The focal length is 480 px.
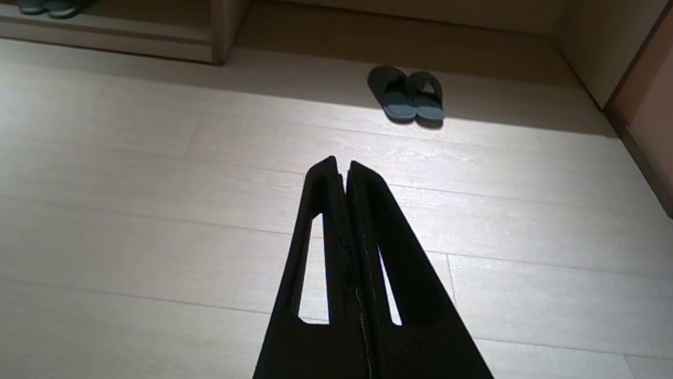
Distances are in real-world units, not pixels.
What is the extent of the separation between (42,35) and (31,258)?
851 millimetres

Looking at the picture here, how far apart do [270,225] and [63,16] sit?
37.84 inches

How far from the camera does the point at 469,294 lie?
0.941 meters

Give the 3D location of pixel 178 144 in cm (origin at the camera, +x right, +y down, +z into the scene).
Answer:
(-38.6, -10.9, 114.2)

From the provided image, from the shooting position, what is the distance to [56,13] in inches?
53.18

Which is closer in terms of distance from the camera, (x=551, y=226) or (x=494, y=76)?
(x=551, y=226)

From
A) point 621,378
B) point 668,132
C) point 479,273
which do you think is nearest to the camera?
point 621,378

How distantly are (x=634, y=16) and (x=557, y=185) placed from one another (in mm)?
591

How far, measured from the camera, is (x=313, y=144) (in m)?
1.216

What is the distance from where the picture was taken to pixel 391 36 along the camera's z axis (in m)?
1.728

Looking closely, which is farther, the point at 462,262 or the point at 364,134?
the point at 364,134

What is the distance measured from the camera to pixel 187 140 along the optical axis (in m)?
1.156

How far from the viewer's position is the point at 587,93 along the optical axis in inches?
62.95

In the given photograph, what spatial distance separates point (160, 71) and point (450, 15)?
43.40 inches

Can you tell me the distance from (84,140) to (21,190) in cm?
19.4

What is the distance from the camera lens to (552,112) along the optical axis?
1486mm

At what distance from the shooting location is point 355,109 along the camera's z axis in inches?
53.45

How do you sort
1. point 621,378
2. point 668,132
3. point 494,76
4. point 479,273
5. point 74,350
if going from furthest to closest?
point 494,76 → point 668,132 → point 479,273 → point 621,378 → point 74,350

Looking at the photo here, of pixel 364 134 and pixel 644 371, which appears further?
pixel 364 134

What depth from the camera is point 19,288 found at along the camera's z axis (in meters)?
0.796

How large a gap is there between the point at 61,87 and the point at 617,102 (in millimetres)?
1586

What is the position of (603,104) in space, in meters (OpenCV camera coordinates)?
(0.808, -0.259, 1.510)

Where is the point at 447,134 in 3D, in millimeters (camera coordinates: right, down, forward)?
(299, -149, 1331)
